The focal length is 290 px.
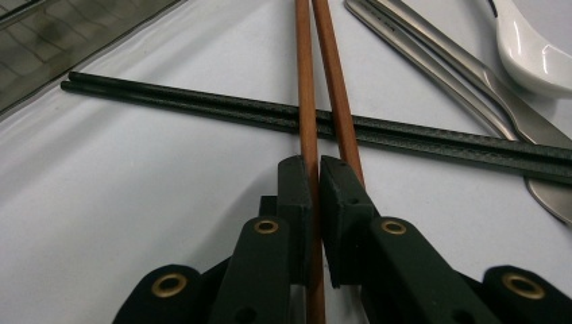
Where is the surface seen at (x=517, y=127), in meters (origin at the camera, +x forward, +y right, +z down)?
(0.136, 0.109, -0.016)

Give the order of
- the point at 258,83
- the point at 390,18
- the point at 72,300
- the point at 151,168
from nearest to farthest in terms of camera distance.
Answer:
the point at 72,300, the point at 151,168, the point at 258,83, the point at 390,18

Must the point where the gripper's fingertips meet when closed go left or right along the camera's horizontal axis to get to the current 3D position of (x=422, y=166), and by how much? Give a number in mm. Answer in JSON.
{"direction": "right", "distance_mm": 49}

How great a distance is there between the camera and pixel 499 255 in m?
0.110

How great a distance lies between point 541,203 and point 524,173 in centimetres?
1.4

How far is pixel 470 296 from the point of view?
1.93 inches

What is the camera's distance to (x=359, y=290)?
0.270ft

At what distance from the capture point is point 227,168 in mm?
116

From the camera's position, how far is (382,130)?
0.126 meters

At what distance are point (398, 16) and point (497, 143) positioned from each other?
0.294 feet

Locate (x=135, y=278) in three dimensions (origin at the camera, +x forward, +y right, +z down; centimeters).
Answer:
(9.4, -4.8, 3.8)

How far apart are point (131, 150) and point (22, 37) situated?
5.4 centimetres

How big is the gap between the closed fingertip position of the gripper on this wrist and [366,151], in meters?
0.030

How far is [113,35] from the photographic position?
0.135 m

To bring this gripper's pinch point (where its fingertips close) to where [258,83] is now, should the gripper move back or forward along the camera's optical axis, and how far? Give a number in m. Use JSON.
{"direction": "forward", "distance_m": 0.026}

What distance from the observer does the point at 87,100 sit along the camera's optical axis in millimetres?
124

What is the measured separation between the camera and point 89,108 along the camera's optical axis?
0.401 ft

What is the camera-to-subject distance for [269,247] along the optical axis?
0.062 m

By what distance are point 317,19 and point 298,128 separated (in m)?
0.059

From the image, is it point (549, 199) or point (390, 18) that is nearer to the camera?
point (549, 199)

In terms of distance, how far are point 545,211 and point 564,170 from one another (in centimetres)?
2.0

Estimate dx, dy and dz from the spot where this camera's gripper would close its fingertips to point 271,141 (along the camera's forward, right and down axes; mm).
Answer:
(12, -16, -15)

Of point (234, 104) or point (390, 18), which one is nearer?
point (234, 104)

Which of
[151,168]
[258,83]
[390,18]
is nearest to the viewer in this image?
[151,168]

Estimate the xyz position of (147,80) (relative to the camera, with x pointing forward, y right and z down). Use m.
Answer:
(0.132, -0.062, -0.037)

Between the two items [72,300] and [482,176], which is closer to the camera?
[72,300]

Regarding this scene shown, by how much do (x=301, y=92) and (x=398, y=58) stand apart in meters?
0.073
